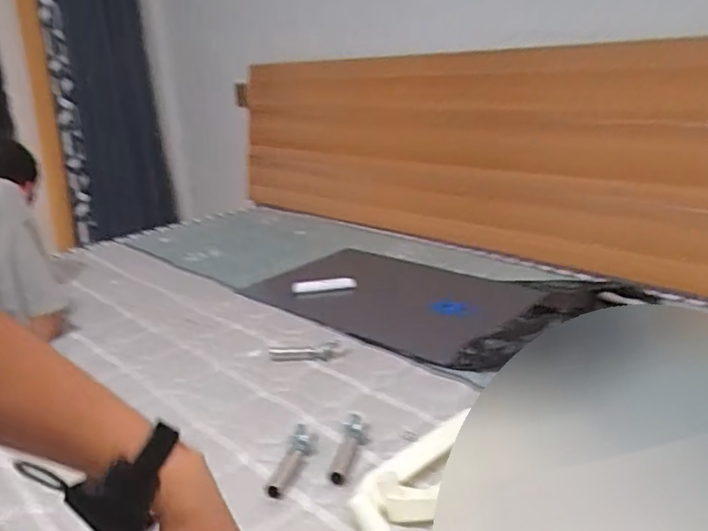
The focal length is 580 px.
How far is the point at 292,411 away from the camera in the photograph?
2.839 ft

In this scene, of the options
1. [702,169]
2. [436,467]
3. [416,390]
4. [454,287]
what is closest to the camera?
[436,467]

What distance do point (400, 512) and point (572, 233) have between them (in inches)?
32.14

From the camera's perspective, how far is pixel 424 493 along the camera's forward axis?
2.115 feet

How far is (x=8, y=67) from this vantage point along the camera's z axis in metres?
2.190

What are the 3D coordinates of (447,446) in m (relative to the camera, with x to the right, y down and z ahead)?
(0.118, 0.228, 0.733)

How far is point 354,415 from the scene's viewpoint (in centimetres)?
82.1

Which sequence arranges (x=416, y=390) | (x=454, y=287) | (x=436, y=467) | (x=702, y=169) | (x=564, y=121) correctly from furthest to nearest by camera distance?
(x=454, y=287) → (x=564, y=121) → (x=702, y=169) → (x=416, y=390) → (x=436, y=467)

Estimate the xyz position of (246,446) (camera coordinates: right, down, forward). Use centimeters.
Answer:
(-14.5, 24.3, 78.2)

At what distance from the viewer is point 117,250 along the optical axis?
1.534m

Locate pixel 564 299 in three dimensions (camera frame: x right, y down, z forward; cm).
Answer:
(42.7, 6.8, 117.8)

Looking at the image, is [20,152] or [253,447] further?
[20,152]

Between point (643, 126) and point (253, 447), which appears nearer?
point (253, 447)

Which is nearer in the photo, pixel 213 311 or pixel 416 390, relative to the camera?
pixel 416 390

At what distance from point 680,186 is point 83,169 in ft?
5.713

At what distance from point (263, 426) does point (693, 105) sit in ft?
2.895

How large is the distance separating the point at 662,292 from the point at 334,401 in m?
0.701

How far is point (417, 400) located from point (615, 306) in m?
0.501

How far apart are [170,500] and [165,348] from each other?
0.648 meters

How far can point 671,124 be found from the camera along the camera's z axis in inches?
41.28

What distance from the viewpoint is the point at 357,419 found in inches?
31.86

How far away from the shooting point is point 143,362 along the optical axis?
1003 mm

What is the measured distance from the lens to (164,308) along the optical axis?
3.897 ft
